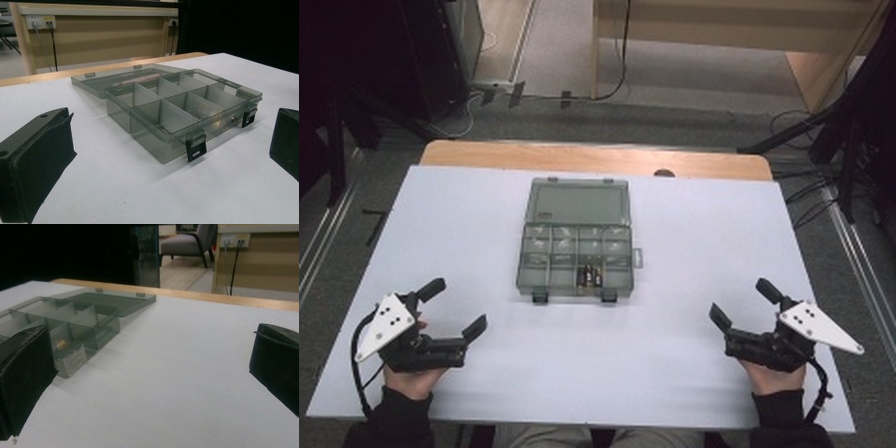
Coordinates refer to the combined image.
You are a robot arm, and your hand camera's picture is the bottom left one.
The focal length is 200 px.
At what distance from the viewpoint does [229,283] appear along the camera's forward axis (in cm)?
150.4

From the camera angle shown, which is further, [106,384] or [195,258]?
[195,258]

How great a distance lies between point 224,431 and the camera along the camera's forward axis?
17.7 centimetres

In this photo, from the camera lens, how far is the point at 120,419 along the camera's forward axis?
193 mm

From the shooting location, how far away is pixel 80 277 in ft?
3.427

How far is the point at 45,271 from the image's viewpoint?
0.847 metres

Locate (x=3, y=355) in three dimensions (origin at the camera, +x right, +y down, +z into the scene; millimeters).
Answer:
(-46, 6, 61)

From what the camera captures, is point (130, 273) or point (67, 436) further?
point (130, 273)

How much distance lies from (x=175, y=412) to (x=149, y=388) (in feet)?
0.133

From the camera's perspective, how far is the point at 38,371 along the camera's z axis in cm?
7.4

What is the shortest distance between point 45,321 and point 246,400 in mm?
289

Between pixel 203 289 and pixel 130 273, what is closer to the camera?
pixel 130 273

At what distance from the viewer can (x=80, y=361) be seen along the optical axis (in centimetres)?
25.7

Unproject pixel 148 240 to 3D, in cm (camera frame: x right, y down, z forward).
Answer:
(-1.3, -80.1, 169.5)

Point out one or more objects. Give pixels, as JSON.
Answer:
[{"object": "box", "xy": [51, 322]}]

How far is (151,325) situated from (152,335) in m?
0.033

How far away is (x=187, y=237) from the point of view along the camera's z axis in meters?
3.074

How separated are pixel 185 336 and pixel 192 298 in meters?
0.194
